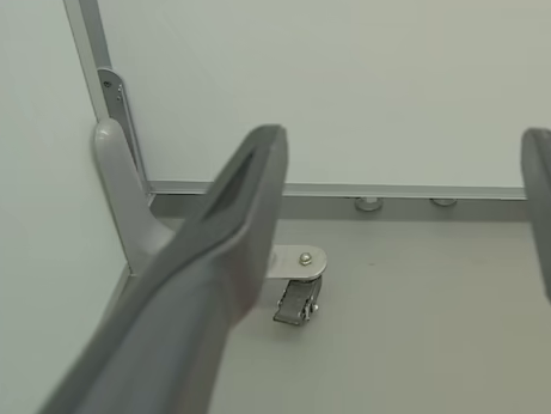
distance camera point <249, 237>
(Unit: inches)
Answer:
3.4 inches
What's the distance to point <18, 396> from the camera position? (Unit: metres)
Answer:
0.483 metres
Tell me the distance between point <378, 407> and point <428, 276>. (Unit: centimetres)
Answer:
17.8 centimetres
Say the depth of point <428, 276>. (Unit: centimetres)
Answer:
71.9 centimetres
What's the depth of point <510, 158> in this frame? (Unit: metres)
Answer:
0.674 metres
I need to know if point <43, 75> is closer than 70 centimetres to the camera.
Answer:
yes
